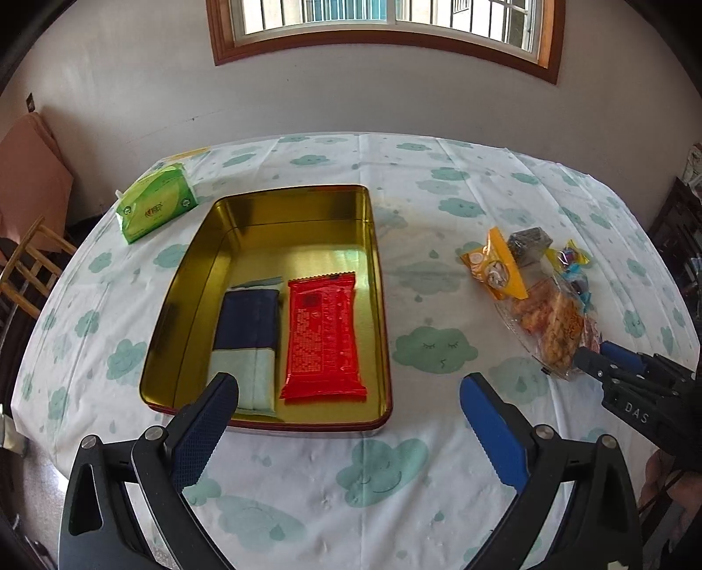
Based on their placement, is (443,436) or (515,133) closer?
(443,436)

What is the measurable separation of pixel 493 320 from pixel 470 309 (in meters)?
0.026

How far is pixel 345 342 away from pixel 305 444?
8.2 cm

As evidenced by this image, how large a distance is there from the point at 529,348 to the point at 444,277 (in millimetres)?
110

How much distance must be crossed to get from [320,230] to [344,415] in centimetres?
20.2

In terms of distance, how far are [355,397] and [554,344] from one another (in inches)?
6.95

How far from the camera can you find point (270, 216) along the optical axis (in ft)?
0.978

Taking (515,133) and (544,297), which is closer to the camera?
(544,297)

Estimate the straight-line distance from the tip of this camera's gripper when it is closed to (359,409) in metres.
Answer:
0.074

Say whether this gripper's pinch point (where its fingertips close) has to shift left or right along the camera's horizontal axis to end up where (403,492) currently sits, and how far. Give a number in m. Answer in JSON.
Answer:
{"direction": "right", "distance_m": 0.038}

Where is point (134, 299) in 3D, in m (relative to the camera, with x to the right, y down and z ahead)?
(-0.260, 0.002, 0.252)

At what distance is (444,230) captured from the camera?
0.301 meters

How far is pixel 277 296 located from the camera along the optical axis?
22.9 centimetres

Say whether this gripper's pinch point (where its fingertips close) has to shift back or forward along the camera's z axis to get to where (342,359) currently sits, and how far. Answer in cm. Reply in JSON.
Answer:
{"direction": "forward", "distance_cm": 6.5}

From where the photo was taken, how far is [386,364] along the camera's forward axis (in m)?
0.155

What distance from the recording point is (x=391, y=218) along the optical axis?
0.316 m

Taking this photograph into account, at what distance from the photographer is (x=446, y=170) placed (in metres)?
0.395

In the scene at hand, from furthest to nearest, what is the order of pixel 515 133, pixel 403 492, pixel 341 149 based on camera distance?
pixel 515 133
pixel 341 149
pixel 403 492

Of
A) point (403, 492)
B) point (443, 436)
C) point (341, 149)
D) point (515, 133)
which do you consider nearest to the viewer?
point (403, 492)

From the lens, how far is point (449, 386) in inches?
7.60

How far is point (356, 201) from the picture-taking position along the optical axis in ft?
0.934

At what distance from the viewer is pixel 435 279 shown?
258 millimetres

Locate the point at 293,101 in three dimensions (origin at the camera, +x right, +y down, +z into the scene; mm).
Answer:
(-243, -861, 938)

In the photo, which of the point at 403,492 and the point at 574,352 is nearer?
the point at 403,492

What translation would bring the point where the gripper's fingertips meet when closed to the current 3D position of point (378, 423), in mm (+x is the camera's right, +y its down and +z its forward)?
(16, 34, 6)

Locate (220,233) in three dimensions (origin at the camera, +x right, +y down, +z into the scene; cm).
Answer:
(-15.0, -7.5, 28.4)

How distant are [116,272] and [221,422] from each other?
35.4cm
